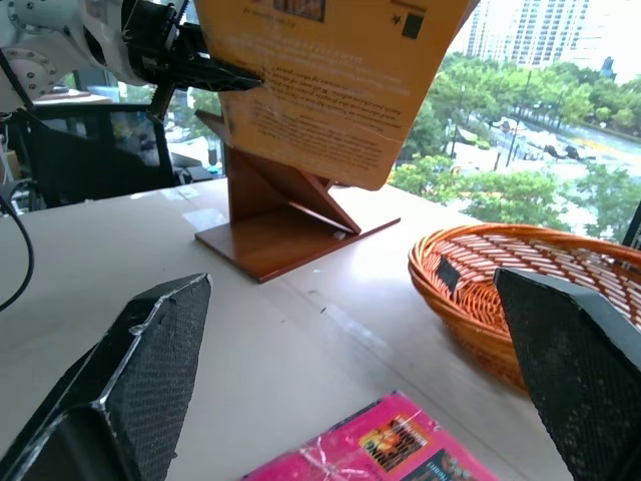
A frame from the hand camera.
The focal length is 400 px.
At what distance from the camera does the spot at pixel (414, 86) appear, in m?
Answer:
0.278 metres.
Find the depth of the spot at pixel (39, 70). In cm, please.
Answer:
31.9 centimetres.
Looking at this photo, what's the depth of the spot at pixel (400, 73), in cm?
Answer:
27.4 centimetres.
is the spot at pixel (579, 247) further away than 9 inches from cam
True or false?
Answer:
True.
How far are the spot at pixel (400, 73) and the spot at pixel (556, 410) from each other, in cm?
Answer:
24.8 centimetres.
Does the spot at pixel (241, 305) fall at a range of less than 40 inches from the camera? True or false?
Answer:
True.
